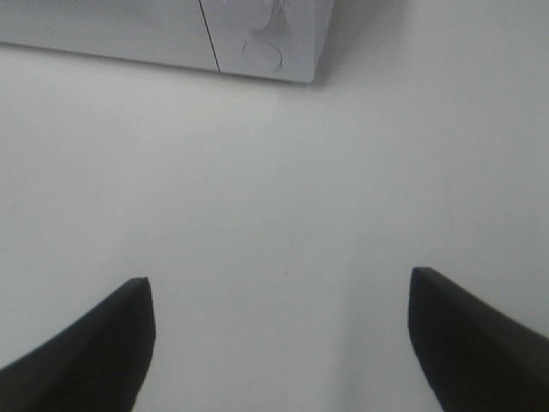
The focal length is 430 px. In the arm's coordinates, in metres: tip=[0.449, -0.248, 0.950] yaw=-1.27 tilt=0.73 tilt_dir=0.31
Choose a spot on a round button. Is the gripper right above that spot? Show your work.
Round button: pixel (263, 57)
Where the gripper would land: (271, 335)
Gap right in the picture ≈ -0.006 m
Gap up in the picture ≈ 0.232 m
Picture right, in the arm's axes = (cos(yaw), sin(yaw)) = (cos(-1.27), sin(-1.27)) = (0.296, -0.955)
Picture up, in the arm's axes = (-sin(yaw), cos(yaw)) = (0.955, 0.296)
Move = gap right · picture right + gap up · picture up = -0.006 · (0.296, -0.955) + 0.232 · (0.955, 0.296) = (0.220, 0.074) m
New position = tip + move = (0.449, -0.248) + (0.220, 0.074) = (0.669, -0.174) m
Distance to move = √(0.220² + 0.074²) = 0.232 m
Lined up (within 0.02 m)? 0.232 ≥ 0.02, so no
